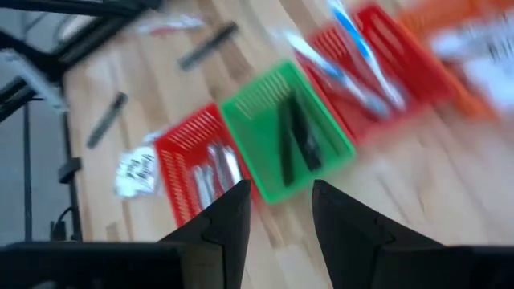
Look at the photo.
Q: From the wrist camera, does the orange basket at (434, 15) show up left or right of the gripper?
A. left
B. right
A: B
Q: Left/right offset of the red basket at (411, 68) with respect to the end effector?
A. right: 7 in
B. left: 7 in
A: A
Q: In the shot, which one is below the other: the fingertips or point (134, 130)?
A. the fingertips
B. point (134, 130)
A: A
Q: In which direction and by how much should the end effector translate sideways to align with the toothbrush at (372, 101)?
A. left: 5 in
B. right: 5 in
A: B
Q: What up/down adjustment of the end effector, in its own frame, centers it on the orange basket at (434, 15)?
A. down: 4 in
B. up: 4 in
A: B
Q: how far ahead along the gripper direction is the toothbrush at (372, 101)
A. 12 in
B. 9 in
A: B
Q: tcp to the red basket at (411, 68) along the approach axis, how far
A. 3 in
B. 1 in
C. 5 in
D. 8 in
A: D
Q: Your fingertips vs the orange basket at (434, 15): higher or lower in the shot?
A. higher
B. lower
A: B
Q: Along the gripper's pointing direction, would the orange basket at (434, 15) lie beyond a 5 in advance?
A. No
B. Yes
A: B
